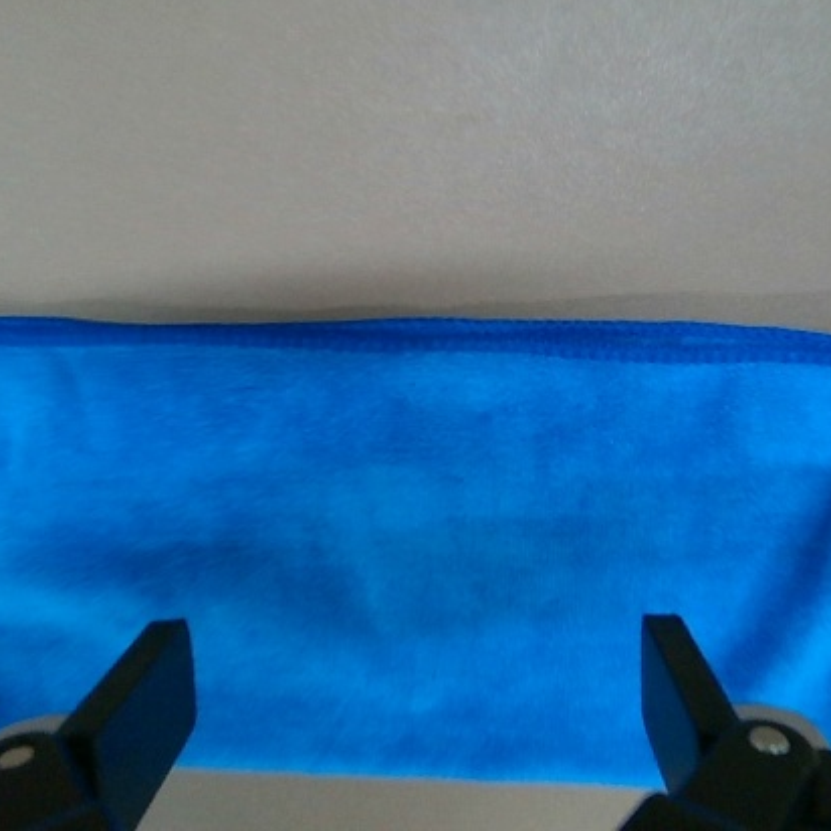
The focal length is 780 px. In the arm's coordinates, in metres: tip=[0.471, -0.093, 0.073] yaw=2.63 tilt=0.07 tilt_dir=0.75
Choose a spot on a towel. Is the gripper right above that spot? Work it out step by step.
Towel: pixel (412, 527)
Spot straight below the gripper: (436, 499)
Offset right in the image ~ -0.009 m
Offset up in the image ~ -0.009 m
Image right, in the arm's axes = (cos(yaw), sin(yaw)) = (cos(2.63), sin(2.63)) = (-0.872, 0.490)
Image up, in the arm's axes = (-sin(yaw), cos(yaw)) = (-0.490, -0.872)
Move = offset right * image right + offset up * image up = -0.009 * (-0.872, 0.490) + (-0.009) * (-0.490, -0.872) = (0.012, 0.003) m
New position = tip + move = (0.471, -0.093) + (0.012, 0.003) = (0.483, -0.090) m
Length of the move = sqrt(0.012**2 + 0.003**2) = 0.012 m
Lined up (within 0.02 m)? 0.012 < 0.02, so yes
